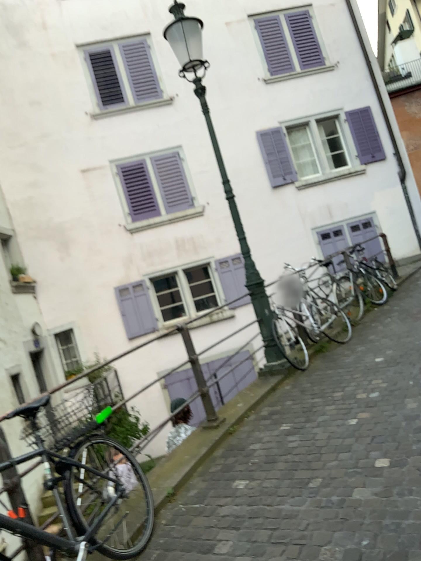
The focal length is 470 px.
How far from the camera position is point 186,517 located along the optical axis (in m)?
2.84

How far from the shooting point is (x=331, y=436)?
10.9 feet

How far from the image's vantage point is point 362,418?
346 cm

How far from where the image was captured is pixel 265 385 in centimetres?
495

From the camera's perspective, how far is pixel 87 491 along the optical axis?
257 centimetres

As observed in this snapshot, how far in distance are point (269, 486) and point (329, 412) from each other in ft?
3.51

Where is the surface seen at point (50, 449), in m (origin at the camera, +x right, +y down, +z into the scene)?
(-0.85, 0.90, 2.48)

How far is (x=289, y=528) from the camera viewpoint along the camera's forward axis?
244cm

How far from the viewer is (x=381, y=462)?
2795 mm

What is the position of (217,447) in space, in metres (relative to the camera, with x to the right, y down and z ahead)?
(0.05, 1.33, 3.72)

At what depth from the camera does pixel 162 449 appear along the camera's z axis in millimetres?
3916

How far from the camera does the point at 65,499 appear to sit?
2361mm

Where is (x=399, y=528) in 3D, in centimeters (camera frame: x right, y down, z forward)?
(88, 117, 221)

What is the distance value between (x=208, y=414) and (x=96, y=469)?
1678 millimetres
